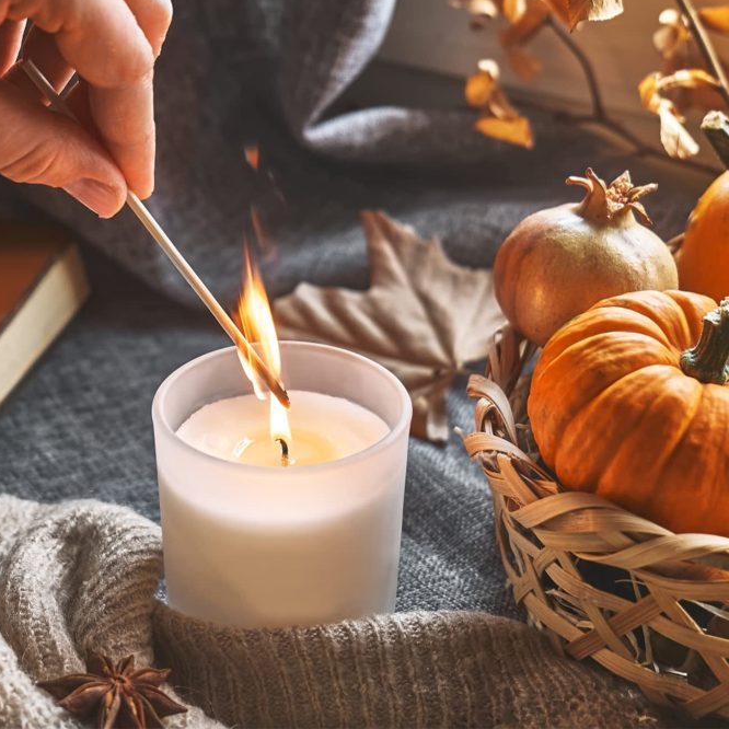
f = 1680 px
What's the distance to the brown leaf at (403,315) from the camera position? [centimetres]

It's about 67.9 cm away.

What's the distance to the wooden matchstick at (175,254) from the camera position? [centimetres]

It's about 48.7 cm away.

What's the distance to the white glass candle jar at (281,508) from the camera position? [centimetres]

It's about 47.0 cm away.

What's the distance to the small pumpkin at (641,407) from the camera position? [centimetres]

It's about 46.8 cm away.

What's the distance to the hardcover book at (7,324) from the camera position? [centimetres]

It's about 63.7 cm away.

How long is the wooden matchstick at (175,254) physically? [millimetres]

Roughly 128 mm at its longest.

